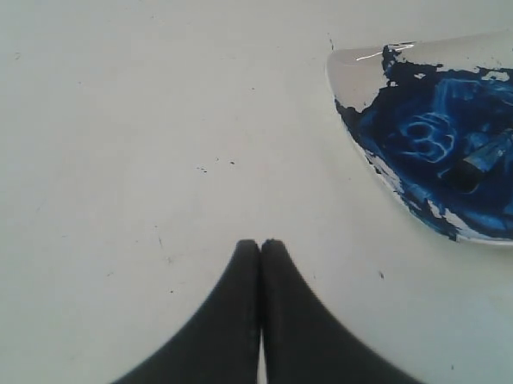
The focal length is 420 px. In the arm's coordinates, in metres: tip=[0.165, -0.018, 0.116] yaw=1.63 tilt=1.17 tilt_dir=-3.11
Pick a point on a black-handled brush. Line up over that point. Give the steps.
Black-handled brush: pixel (468, 172)
Where the gripper would land: below the image
Gap right in the image ≈ 0.164 m
Gap up in the image ≈ 0.158 m
Image right, in the arm's axes = (cos(yaw), sin(yaw)) = (cos(1.63), sin(1.63)) = (-0.059, 0.998)
Image up, in the arm's axes = (-sin(yaw), cos(yaw)) = (-0.998, -0.059)
Move = gap right · image right + gap up · image up = 0.164 · (-0.059, 0.998) + 0.158 · (-0.998, -0.059) = (-0.167, 0.154) m
Target = tip + move = (0.165, -0.018) + (-0.167, 0.154) = (-0.002, 0.136) m
Length of the move = √((-0.167)² + 0.154²) = 0.227 m
Already lined up (within 0.02 m)? 0.227 ≥ 0.02, so no
